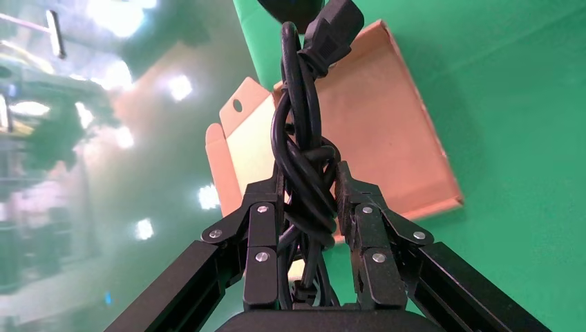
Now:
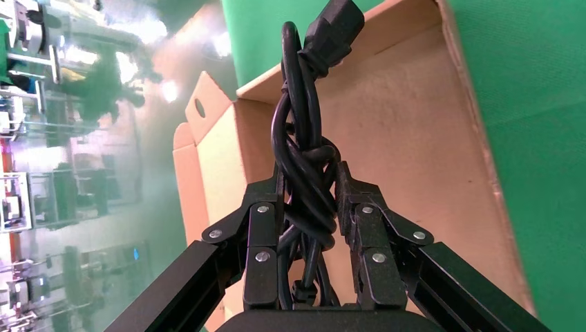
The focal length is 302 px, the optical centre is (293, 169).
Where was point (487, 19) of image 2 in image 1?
[417, 32]
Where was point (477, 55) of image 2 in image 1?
[415, 50]
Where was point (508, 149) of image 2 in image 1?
[435, 95]
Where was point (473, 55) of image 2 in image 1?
[412, 50]
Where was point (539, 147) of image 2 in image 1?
[449, 91]
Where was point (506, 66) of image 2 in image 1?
[429, 54]
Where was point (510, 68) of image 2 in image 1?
[431, 55]
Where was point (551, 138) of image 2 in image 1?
[454, 86]
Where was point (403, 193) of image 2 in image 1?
[384, 130]
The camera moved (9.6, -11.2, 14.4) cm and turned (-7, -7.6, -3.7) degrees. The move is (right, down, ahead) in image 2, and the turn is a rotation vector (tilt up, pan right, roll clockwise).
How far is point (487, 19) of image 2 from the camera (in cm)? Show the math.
Match in image 1: (417, 32)
Lens distortion: small
Corrected for the turn = (417, 32) rotated by (7, 7.6, 3.7) degrees = (489, -16)
Disparity in y = -16 - 19 = -35 px
Pixels from centre = -16 - 169 = -185 px
Depth = (focal length * move down - pixels from centre * move ahead) / disparity = (302 * (-11.2) - (-185) * 14.4) / (-35) = (-3382.4 - (-2664)) / (-35) = -718.4 / (-35) = 20.5 cm
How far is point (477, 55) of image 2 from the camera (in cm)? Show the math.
Match in image 1: (415, 50)
Lens distortion: small
Corrected for the turn = (415, 50) rotated by (7, 7.6, 3.7) degrees = (484, 5)
Disparity in y = 5 - 55 = -50 px
Pixels from centre = 5 - 169 = -164 px
Depth = (focal length * move down - pixels from centre * move ahead) / disparity = (302 * (-11.2) - (-164) * 14.4) / (-50) = (-3382.4 - (-2361.6)) / (-50) = -1020.8 / (-50) = 20.4 cm
